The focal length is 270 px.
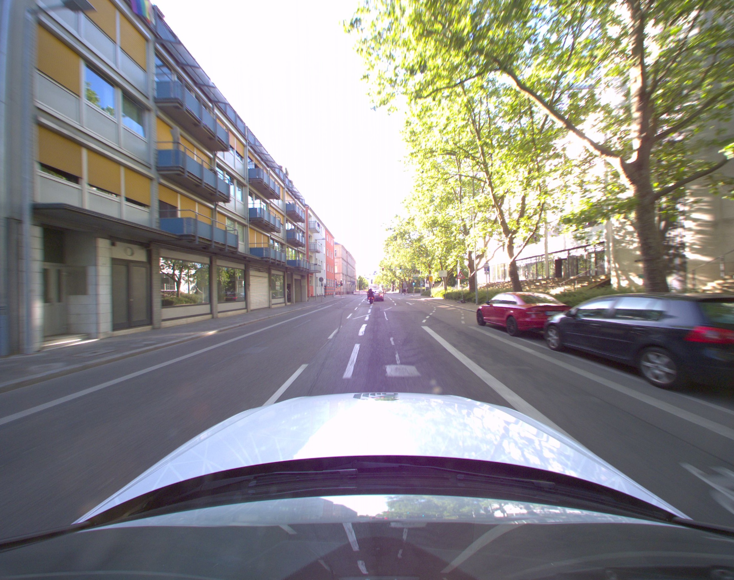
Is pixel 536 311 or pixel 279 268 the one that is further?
pixel 279 268

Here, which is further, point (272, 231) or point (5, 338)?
point (272, 231)

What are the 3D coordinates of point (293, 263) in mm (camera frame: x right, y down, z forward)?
(-7823, -2417, 27305)

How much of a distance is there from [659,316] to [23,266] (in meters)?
13.8

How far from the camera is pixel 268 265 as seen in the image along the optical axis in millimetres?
22610

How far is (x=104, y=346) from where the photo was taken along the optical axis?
8.00m

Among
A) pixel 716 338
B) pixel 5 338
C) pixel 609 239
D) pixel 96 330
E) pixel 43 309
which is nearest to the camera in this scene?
pixel 716 338

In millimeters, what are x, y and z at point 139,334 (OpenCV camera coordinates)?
(-8455, 1653, 9985)

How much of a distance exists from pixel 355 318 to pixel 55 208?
36.2 feet

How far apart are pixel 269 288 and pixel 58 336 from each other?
1478cm

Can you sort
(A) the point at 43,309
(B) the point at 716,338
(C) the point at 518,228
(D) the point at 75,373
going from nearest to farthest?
(B) the point at 716,338, (D) the point at 75,373, (A) the point at 43,309, (C) the point at 518,228

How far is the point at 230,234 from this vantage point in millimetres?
14239

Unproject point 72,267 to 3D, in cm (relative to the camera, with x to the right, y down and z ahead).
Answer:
(-958, -65, 876)

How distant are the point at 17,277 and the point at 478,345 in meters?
11.7

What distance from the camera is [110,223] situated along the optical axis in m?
8.36

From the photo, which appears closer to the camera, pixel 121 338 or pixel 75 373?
pixel 75 373

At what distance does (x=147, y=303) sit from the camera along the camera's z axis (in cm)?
1083

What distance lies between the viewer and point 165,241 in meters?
11.2

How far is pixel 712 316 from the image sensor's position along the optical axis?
13.6 ft

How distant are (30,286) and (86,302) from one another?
2.19 meters

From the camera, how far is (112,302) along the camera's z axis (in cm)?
935

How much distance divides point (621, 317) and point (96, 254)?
14.0 m

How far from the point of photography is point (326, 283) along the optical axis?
48.1 m
